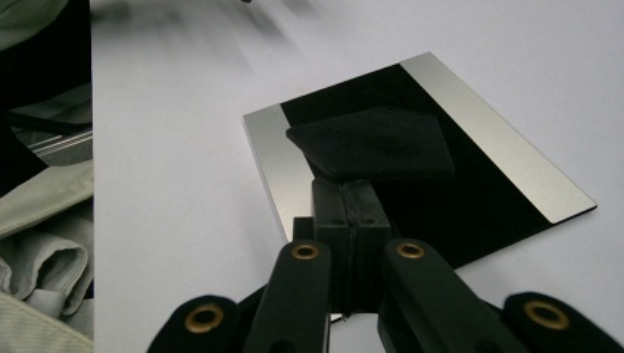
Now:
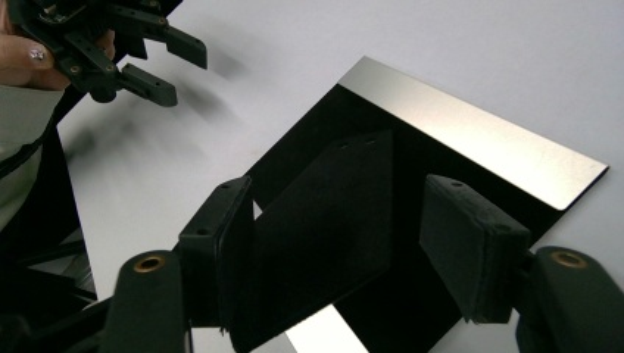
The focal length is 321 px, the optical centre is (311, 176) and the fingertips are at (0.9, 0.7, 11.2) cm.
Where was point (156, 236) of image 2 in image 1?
[175, 121]
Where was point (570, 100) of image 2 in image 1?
[584, 151]
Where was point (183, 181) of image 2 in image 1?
[220, 85]
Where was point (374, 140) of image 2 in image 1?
[421, 117]
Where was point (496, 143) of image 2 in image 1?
[519, 159]
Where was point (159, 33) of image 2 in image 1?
out of view
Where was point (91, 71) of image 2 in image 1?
out of view
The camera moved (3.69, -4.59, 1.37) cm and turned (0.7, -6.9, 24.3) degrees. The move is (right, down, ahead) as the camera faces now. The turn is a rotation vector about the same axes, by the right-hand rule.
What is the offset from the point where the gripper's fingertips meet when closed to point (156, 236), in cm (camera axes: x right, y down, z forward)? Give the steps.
Same point in image 1: (175, 121)
Lens distortion: small
With the camera's turn undone = (175, 121) rotated by (-0.7, 6.9, -24.3) degrees = (209, 177)
Shift in y = 177 - 236 = -59 px
Pixels from centre = 177 - 176 = 1 px
Depth = (focal length * move down - pixels from centre * move ahead) / shift = (321 * (-4.59) - 1 * 1.37) / (-59) = (-1473.39 - 1.37) / (-59) = -1474.76 / (-59) = 25.0 cm
Right of the camera = (x - centre x) * depth / focal length = (156 - 311) * 25.0 / 321 = -12.1 cm
Down from the camera = (y - centre y) * depth / focal length = (236 - 176) * 25.0 / 321 = 4.7 cm
Offset = (right, down, depth) - fingertips = (-12.1, 4.7, 25.0) - (0.9, 0.7, 11.2) = (-13.0, 4.0, 13.8) cm
Between the fingers? no
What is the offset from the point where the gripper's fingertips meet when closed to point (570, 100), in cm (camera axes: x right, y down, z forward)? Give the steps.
Same point in image 1: (584, 151)
Lens distortion: small
With the camera's turn undone = (584, 151) rotated by (-0.7, 6.9, -24.3) degrees = (617, 21)
Shift in y = 21 - 100 = -79 px
Pixels from centre = 21 - 176 = -155 px
Depth = (focal length * move down - pixels from centre * move ahead) / shift = (321 * (-4.59) - (-155) * 1.37) / (-79) = (-1473.39 - (-212.35)) / (-79) = -1261.04 / (-79) = 16.0 cm
Right of the camera ≈ 13.1 cm
Down from the camera ≈ -3.8 cm
Offset = (right, down, depth) - fingertips = (13.1, -3.8, 16.0) - (0.9, 0.7, 11.2) = (12.2, -4.5, 4.8) cm
Between the fingers? no
